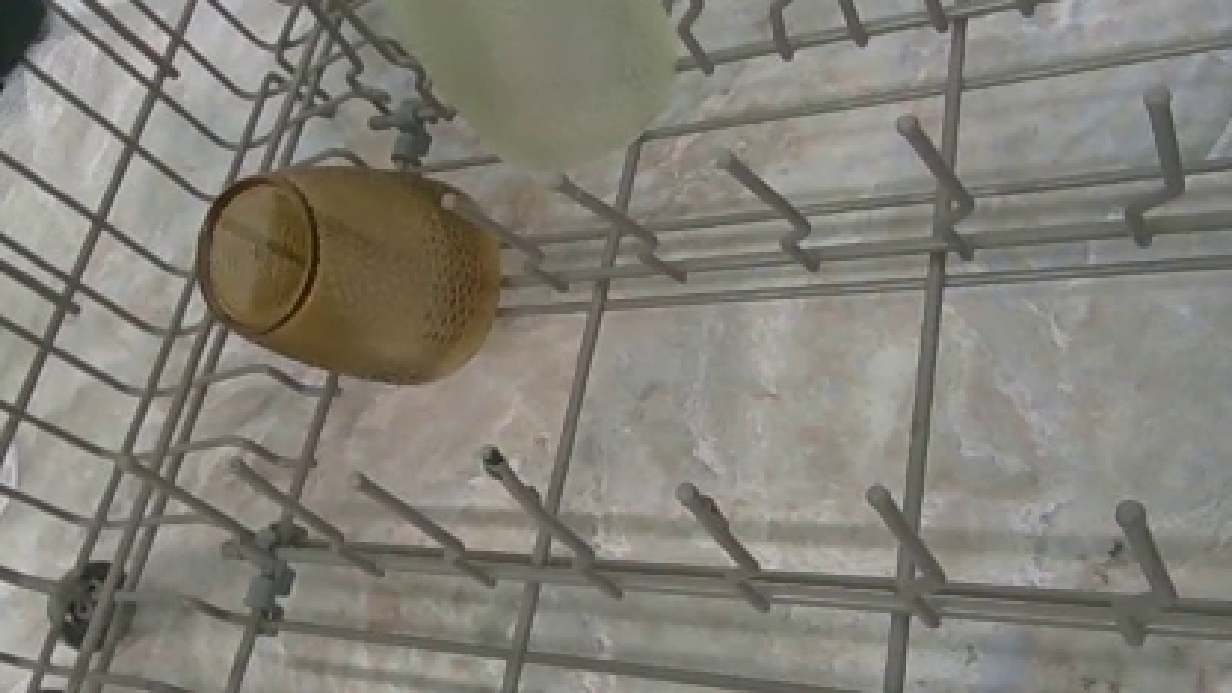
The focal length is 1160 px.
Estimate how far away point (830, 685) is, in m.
0.317
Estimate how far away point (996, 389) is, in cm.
33.2
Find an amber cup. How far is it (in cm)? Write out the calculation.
Position in the image: (342, 268)
Opposite edges: (199, 248), (497, 294)
Span in pixels = sqrt((497 - 199)**2 + (294 - 248)**2) = 302 px
True span ~ 9.7 cm
Distance from the camera = focal length * true span / span in pixels = 1160 * 9.7 / 302 = 37.3 cm
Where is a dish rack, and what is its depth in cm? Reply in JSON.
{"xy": [650, 688], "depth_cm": 34.5}
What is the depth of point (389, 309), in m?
0.359
